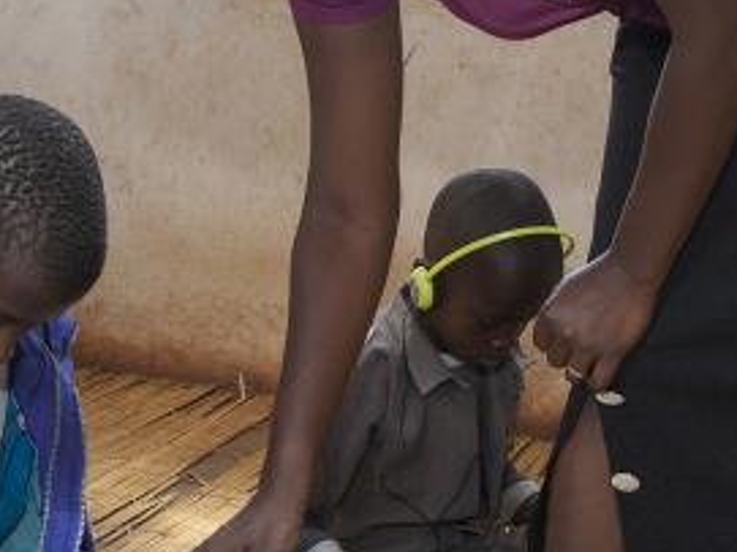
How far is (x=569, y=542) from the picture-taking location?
1388 mm

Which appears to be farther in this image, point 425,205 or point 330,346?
point 425,205

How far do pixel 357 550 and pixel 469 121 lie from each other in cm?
137

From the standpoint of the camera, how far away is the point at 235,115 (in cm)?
347

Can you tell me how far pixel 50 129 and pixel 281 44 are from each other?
7.56 feet

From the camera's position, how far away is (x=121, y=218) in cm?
364

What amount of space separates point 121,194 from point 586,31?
4.26ft

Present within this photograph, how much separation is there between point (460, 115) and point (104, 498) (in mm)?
1234

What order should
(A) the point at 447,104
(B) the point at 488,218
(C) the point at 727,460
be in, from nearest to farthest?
(C) the point at 727,460 < (B) the point at 488,218 < (A) the point at 447,104

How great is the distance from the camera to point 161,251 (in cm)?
360

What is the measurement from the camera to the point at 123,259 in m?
3.65

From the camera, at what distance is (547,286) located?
6.84 feet

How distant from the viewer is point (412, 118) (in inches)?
130

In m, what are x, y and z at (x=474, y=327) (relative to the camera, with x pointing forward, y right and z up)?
(2.10, 0.16, -0.08)

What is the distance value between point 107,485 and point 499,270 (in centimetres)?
109

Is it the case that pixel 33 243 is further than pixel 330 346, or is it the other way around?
pixel 330 346

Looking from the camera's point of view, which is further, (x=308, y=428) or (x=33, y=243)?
(x=308, y=428)

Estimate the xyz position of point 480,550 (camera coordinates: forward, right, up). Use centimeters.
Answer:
(220, 17, -43)

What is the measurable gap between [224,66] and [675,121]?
2416 mm

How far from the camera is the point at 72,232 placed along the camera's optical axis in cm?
114

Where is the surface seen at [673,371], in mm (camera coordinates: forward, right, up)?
(1317, 287, -89)

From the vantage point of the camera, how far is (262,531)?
4.54 feet

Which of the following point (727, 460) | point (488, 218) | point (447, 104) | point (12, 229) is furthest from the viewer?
point (447, 104)
